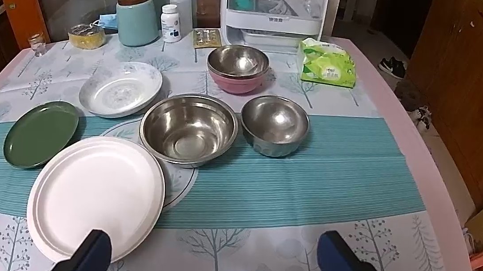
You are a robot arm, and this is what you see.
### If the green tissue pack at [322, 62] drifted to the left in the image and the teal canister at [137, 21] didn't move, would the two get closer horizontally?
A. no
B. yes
B. yes

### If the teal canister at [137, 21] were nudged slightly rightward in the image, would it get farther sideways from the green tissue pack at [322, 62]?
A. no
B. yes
A. no

